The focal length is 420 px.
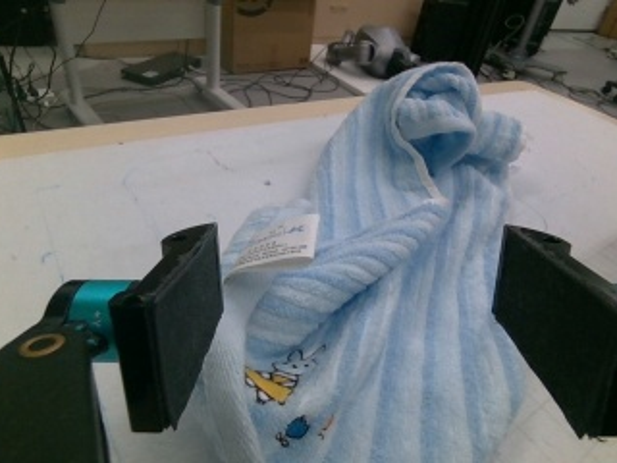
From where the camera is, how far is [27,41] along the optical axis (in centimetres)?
216.6

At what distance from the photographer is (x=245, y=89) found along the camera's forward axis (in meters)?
2.181

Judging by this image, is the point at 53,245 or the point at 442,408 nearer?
the point at 442,408

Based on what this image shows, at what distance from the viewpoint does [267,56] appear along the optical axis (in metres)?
2.396

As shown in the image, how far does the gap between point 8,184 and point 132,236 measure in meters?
0.099

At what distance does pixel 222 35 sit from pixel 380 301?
7.952 ft

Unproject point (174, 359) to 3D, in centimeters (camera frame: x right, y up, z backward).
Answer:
(-2.3, -2.2, -7.4)

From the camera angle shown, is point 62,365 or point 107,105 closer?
point 62,365

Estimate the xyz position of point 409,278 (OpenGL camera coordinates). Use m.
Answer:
(0.055, -0.026, -0.225)

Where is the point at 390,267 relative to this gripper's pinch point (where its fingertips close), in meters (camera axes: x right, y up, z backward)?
(0.028, -0.010, -0.090)

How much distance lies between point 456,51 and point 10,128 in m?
1.523

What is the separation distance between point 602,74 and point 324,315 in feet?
14.197

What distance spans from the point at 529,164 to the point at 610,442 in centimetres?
28.8

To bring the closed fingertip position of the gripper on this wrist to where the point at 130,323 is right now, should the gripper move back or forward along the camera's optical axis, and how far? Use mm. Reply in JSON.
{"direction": "back", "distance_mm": 46}

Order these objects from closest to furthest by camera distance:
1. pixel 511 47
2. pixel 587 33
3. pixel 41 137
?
1. pixel 41 137
2. pixel 511 47
3. pixel 587 33

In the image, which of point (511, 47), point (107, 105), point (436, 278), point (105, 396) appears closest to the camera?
point (105, 396)

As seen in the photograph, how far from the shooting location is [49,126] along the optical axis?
1607mm

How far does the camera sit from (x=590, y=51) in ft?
13.499

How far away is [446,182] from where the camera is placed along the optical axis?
11.16 inches

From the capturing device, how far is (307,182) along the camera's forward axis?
327 mm

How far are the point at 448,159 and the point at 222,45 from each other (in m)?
2.337

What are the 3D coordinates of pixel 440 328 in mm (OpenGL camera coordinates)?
(67, -49, -210)

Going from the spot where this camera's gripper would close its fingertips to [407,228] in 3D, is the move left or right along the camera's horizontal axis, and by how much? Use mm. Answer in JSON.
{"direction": "right", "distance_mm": 39}

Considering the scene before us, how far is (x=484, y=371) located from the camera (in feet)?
0.657

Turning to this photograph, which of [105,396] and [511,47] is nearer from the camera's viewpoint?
[105,396]

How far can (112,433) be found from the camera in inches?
6.39

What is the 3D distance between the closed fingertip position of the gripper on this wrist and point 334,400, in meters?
0.084
